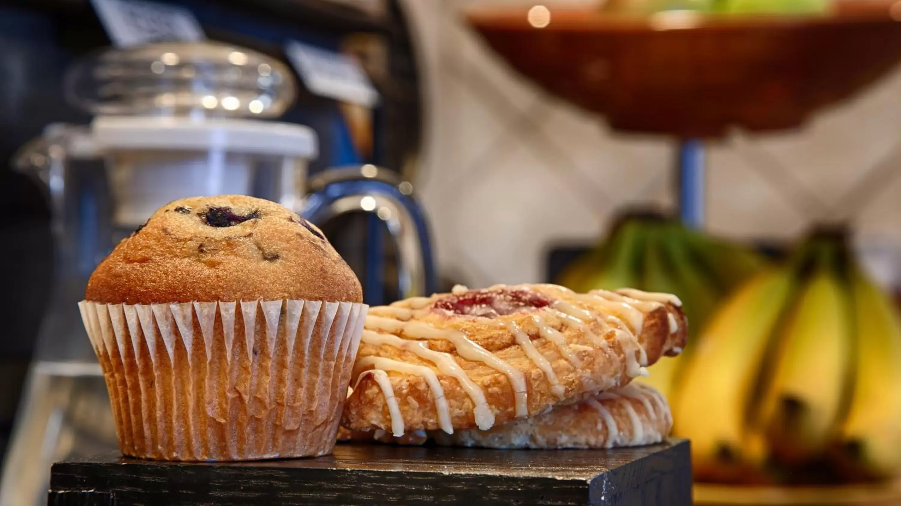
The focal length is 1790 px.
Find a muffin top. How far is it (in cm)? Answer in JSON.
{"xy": [222, 257], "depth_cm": 53.2}
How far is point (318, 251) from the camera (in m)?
0.54
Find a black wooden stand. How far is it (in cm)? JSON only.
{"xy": [391, 480], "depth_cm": 50.5}
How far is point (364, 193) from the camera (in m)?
0.76
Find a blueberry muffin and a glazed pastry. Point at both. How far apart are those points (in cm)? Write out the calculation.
Blueberry muffin: at (225, 333), depth ~ 53.2 cm
Glazed pastry: at (502, 355), depth ~ 55.2 cm
Difference across the image ~ 8.3 cm
Depth difference = 55.2 - 53.2 = 2.0 cm
Distance = sqrt(difference across the image**2 + depth difference**2) = sqrt(8.3**2 + 2.0**2) = 8.5 cm
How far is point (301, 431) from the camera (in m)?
0.54
